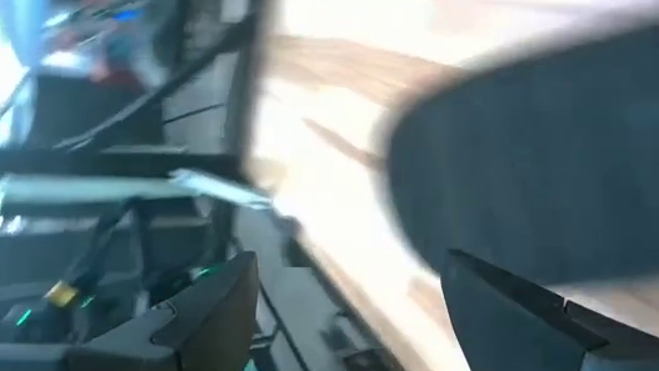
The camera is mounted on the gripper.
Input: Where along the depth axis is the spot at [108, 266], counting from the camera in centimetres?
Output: 72.3
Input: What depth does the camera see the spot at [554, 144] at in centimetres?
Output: 15.8
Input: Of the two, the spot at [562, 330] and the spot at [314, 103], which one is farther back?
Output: spot at [314, 103]
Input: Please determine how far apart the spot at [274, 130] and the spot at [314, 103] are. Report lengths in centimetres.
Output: 11.1
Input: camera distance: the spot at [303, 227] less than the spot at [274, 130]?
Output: Yep
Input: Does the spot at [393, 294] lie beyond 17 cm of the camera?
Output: Yep
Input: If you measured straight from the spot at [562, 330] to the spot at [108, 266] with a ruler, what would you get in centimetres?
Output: 80.5
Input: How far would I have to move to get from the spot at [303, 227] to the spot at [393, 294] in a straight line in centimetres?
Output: 16.7
